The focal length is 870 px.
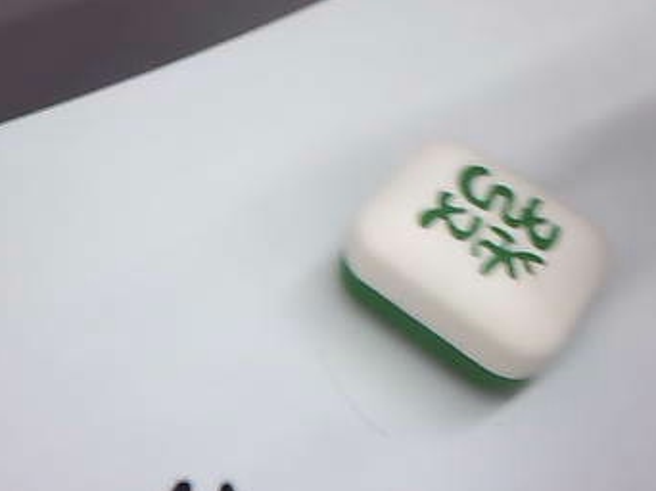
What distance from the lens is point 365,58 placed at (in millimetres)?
507

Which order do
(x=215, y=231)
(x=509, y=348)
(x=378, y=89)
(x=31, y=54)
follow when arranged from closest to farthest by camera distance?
1. (x=509, y=348)
2. (x=215, y=231)
3. (x=378, y=89)
4. (x=31, y=54)

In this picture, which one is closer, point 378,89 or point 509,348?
point 509,348

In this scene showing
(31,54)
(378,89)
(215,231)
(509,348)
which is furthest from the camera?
(31,54)

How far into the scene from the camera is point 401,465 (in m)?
0.371

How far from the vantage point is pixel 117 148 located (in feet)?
1.432

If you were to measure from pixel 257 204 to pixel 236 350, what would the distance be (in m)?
0.081

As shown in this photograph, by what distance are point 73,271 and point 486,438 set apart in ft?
0.641

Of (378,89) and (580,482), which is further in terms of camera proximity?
(378,89)

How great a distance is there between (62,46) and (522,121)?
1.677 feet

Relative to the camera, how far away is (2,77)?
819 mm

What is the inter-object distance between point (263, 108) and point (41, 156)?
0.396 ft

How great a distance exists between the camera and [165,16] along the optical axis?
2.872 feet

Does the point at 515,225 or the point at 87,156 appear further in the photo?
the point at 87,156

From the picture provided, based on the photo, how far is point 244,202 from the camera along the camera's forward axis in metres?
0.432

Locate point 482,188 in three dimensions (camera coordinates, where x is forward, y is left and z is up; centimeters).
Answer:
(38.3, -6.7, 2.5)

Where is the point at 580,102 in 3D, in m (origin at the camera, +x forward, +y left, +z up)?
(0.518, -0.149, 0.085)

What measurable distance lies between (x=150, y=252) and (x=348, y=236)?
0.096m

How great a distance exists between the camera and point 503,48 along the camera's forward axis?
1.750 feet

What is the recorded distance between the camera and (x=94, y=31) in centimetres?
83.8

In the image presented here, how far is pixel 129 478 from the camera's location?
0.347 meters

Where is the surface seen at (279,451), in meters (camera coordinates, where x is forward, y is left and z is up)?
(0.364, 0.020, -0.084)

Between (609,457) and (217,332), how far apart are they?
176mm
